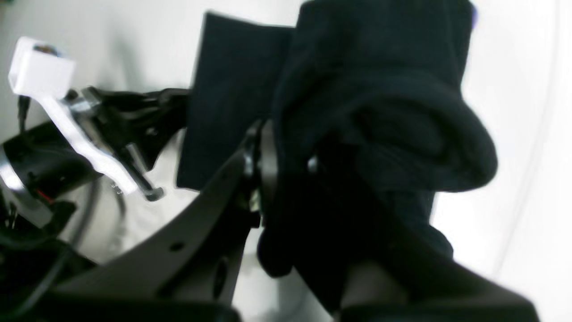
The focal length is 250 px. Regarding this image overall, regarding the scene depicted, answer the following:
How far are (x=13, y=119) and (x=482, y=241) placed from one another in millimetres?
617

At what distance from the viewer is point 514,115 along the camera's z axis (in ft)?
0.642

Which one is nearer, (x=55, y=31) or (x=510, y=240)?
(x=510, y=240)

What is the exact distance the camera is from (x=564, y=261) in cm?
18.8

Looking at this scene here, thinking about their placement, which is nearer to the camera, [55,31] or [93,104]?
[93,104]

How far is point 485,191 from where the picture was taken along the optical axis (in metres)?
0.201

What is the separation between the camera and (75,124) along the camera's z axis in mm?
181

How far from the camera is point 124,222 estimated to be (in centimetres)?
30.6

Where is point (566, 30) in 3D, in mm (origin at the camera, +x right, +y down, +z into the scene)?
(220, -103, 186)

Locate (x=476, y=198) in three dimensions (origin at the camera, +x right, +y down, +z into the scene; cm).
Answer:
(15.8, 3.1, 20.3)

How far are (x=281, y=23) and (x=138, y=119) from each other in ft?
0.546

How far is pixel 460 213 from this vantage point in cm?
20.6

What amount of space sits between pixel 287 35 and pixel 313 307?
0.261m

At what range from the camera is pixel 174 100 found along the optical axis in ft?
0.775

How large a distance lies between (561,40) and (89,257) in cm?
54.6

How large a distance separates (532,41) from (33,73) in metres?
0.363

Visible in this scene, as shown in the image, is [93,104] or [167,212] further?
[167,212]

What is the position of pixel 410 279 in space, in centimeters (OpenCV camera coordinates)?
(2.5, 2.4, 4.9)

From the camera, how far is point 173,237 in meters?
0.058

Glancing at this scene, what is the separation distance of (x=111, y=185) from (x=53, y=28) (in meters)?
0.248

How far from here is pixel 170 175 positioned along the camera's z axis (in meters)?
0.286
